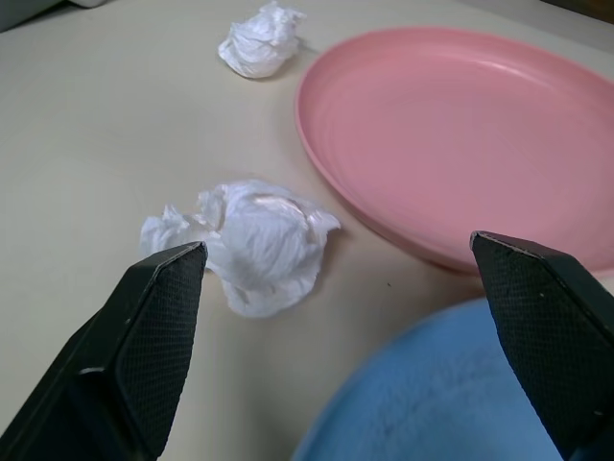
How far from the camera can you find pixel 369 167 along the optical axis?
20.4cm

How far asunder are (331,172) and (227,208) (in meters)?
0.070

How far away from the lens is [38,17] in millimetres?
304

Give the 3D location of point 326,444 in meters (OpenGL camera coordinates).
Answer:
(0.006, -0.054, -0.095)

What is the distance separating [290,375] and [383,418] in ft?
0.115

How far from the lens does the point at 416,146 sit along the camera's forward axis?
220 millimetres

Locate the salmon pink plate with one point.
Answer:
[479, 134]

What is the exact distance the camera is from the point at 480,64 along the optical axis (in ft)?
0.893

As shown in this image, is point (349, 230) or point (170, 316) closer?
point (170, 316)

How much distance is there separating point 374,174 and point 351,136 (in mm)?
32

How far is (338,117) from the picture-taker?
22.5cm

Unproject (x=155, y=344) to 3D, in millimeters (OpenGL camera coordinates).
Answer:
(-27, -21, -69)

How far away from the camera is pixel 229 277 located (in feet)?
0.453

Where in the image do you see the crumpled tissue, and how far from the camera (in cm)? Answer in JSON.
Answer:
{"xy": [254, 241], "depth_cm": 13.6}

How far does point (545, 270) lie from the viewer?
0.072 meters

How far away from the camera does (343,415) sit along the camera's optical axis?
100 millimetres

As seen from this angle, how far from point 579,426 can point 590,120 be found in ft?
0.819

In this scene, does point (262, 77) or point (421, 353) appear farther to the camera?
point (262, 77)

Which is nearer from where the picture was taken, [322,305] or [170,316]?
[170,316]
